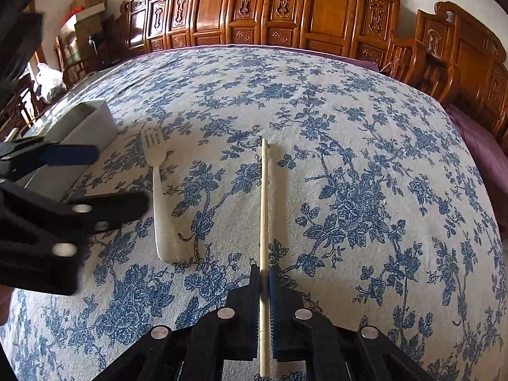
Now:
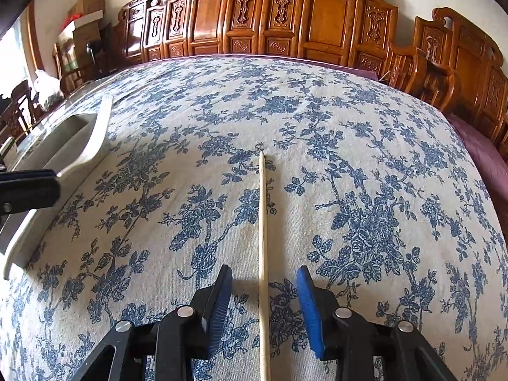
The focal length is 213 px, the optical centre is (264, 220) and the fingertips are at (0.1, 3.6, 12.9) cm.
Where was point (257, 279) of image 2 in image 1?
[250, 239]
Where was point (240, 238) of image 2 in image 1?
[236, 204]
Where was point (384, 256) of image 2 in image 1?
[369, 224]
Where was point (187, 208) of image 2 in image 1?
[189, 180]
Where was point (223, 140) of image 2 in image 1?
[223, 122]
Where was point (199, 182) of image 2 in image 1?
[200, 158]
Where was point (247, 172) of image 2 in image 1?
[244, 150]
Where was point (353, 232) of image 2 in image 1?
[340, 202]
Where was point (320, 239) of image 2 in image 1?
[308, 206]
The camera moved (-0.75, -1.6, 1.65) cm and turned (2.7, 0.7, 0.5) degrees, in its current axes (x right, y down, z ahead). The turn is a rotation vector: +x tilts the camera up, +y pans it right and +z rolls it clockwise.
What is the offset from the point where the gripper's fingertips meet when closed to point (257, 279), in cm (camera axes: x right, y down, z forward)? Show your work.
Match in image 1: (250, 239)
Lens distortion: small
With the camera's turn undone = (250, 239) rotated by (-2.7, -0.7, -0.5) degrees = (248, 249)
Parallax in y = 249 − 279 = -30 px
Pixels from centre = 249 − 220 = 29 px
Depth = (focal length × move down − pixels from centre × move ahead) ÷ parallax = (213 × (-1.6) − 29 × 1.65) ÷ (-30) = (-340.8 − 47.85) ÷ (-30) = -388.65 ÷ (-30) = 13.0 cm
Right of the camera = (x − centre x) × depth ÷ focal length = (257 − 264) × 13.0 ÷ 213 = -0.4 cm
Down from the camera = (y − centre y) × depth ÷ focal length = (279 − 220) × 13.0 ÷ 213 = 3.6 cm
Offset = (right, down, depth) − fingertips = (-0.4, 3.6, 13.0) − (0.1, 3.6, 12.9) = (-0.5, 0.0, 0.1) cm
Between the fingers? yes
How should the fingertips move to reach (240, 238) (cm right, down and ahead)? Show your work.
Match in image 1: (236, 204)
Lens distortion: small
With the camera's turn undone = (236, 204) rotated by (-2.7, -0.7, -0.5) degrees = (233, 214)
Parallax in y = 214 − 238 = -24 px
Pixels from centre = 214 − 220 = -6 px
Depth = (focal length × move down − pixels from centre × move ahead) ÷ parallax = (213 × (-1.6) − (-6) × 1.65) ÷ (-24) = (-340.8 − (-9.9)) ÷ (-24) = -330.9 ÷ (-24) = 13.8 cm
Right of the camera = (x − centre x) × depth ÷ focal length = (240 − 264) × 13.8 ÷ 213 = -1.6 cm
Down from the camera = (y − centre y) × depth ÷ focal length = (238 − 220) × 13.8 ÷ 213 = 1.2 cm
Offset = (right, down, depth) − fingertips = (-1.6, 1.2, 13.8) − (0.1, 3.6, 12.9) = (-1.7, -2.4, 0.9) cm
Between the fingers? no
